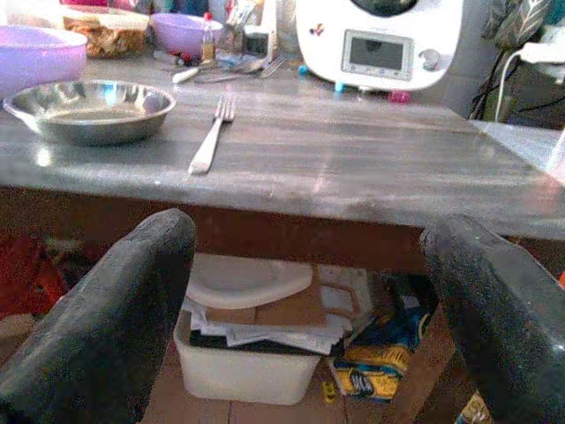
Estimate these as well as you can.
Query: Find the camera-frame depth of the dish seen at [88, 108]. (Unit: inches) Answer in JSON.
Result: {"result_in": 14.2}
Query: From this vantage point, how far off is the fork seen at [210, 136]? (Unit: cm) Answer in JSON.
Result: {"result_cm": 35.7}
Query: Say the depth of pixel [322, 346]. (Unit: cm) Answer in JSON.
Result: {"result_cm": 73.6}
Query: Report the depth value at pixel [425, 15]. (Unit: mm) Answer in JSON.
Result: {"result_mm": 632}
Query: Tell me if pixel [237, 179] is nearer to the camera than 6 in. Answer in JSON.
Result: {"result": false}
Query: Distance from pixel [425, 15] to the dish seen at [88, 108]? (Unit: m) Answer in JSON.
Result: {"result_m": 0.581}
